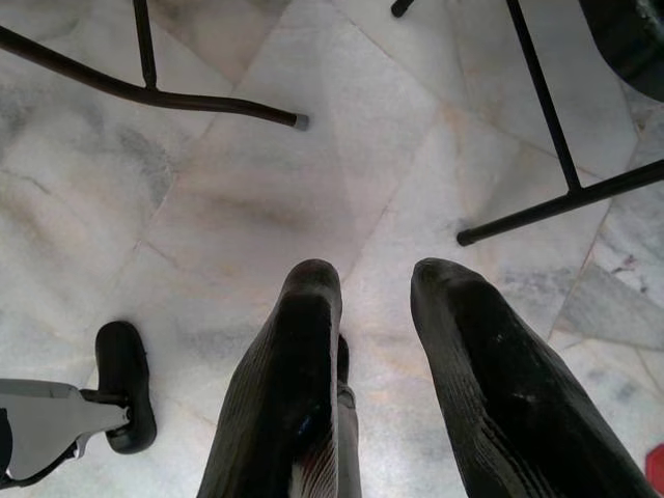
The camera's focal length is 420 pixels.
Query: Estimate the camera's range to point column 111, row 166. Reply in plain English.
Result: The depth of point column 111, row 166 is 68.2 cm.
Query: Could you estimate how far point column 448, row 232 is from the camera? Reply in plain English.
Result: From where the picture was taken, point column 448, row 232 is about 66.5 cm away.
Query: Quick check: how far is point column 613, row 352 from point column 284, row 194? Reply in plain English.
Result: The real-world distance between point column 613, row 352 and point column 284, row 194 is approximately 57.2 cm.
Query: Give the depth of point column 466, row 233 relative to the camera. Reply in plain English.
Result: The z-distance from the camera to point column 466, row 233 is 64.5 cm.
Query: Estimate the distance from the camera to point column 377, row 116. Reply in plain English.
Result: The depth of point column 377, row 116 is 68.9 cm.
